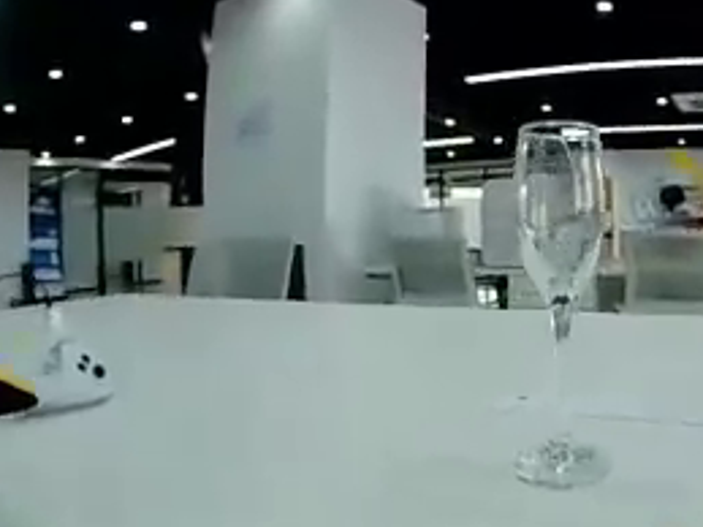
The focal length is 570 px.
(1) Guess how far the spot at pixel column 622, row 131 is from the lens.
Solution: Approximately 456.7 cm.
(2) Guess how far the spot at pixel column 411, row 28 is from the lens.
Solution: Approximately 340.5 cm.
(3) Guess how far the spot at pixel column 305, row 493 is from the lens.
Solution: Approximately 36.0 cm.
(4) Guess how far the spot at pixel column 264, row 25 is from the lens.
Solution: Approximately 306.4 cm.
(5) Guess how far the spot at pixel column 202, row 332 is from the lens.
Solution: Approximately 108.6 cm.
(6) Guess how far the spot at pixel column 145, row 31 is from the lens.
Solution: Approximately 425.7 cm.
